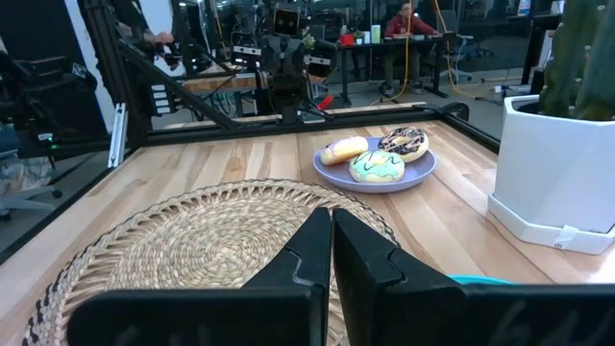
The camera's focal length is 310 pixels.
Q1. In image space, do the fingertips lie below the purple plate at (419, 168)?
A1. Yep

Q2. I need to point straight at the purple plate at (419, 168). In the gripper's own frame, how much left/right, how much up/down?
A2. 16.7 cm to the right, 11.1 cm down

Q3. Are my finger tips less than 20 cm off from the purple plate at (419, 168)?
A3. Nope

